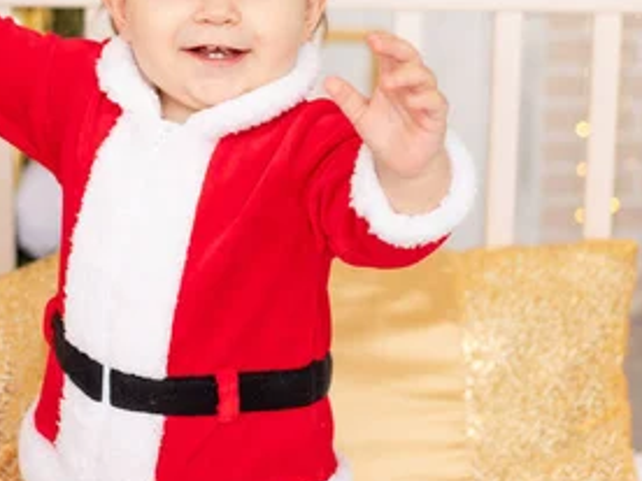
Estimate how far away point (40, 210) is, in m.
1.863
